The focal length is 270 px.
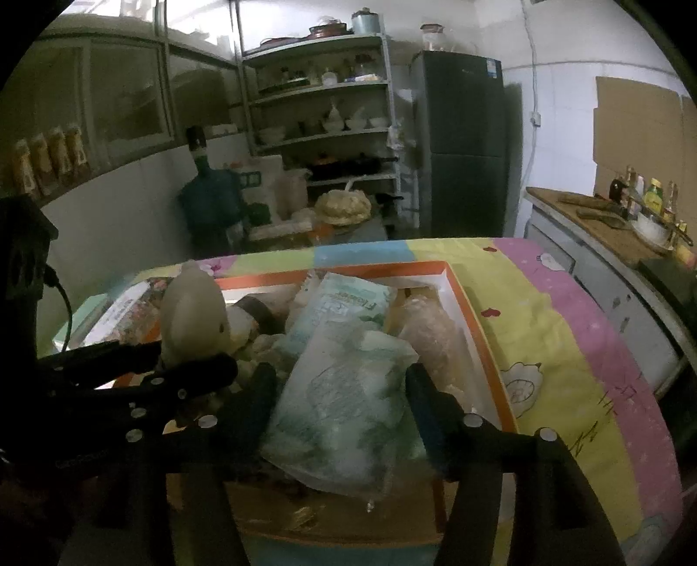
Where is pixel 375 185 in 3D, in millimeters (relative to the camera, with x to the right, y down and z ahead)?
(246, -855, 1927)

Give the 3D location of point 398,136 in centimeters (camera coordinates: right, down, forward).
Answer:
(36.6, -106.9, 152.5)

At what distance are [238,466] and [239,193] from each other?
1062 millimetres

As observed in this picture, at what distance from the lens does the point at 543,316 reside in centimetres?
20.9

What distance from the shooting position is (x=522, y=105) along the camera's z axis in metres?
1.17

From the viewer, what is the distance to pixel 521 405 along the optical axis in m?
0.15

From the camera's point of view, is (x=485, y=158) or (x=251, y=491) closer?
(x=251, y=491)

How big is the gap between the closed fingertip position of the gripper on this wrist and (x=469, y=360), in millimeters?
102

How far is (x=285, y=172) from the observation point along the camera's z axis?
4.181 feet

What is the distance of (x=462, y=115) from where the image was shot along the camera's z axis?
4.195 feet

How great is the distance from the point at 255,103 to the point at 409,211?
1463 mm

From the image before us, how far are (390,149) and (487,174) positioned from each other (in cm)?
72.9

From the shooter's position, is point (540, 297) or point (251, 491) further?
point (540, 297)

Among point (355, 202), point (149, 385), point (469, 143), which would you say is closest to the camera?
point (149, 385)

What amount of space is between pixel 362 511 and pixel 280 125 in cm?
220.8

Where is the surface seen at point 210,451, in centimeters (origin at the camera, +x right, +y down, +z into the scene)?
(-3.8, 4.5, 6.2)

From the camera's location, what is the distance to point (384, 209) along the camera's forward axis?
6.287 ft

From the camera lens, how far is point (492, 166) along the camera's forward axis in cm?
148.6

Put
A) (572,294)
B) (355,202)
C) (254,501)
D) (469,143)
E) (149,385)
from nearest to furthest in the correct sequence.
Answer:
(149,385) → (254,501) → (572,294) → (355,202) → (469,143)

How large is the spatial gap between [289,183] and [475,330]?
4.328ft

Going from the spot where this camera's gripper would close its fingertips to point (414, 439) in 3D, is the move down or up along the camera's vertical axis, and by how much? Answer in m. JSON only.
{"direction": "down", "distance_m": 0.023}

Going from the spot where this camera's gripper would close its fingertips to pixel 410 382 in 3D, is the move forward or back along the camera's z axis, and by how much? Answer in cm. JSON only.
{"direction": "back", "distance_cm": 2.6}

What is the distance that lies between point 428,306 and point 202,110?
1692mm

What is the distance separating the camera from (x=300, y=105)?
5.367 feet

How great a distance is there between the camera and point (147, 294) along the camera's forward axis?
0.24 m

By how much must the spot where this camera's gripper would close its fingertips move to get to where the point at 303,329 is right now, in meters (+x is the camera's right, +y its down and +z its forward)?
(-0.024, -0.018, 0.025)
